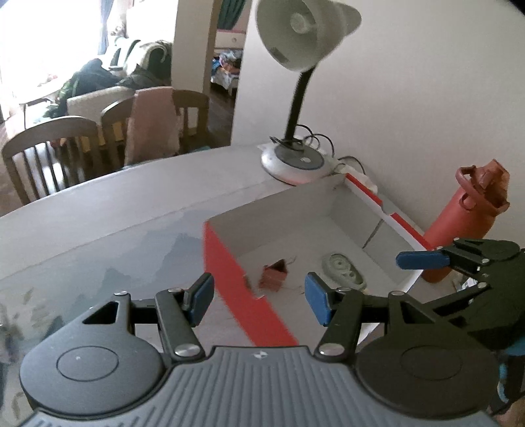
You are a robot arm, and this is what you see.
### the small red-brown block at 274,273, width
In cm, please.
Around 3 cm.

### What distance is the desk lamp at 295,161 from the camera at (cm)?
Around 54 cm.

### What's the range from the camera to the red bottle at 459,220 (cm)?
Around 30 cm.

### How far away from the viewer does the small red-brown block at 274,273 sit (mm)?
Around 303 mm.

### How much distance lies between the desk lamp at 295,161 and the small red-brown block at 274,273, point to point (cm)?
Around 32 cm.

